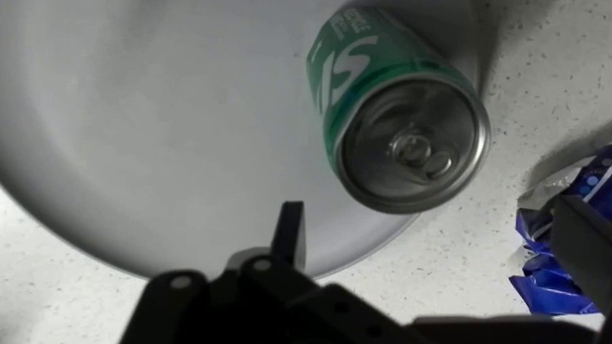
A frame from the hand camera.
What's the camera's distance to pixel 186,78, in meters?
0.248
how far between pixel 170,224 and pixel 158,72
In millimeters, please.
97
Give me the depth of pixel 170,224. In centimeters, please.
29.5
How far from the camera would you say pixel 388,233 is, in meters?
0.287
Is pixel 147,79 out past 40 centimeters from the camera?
no
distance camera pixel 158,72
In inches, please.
9.7
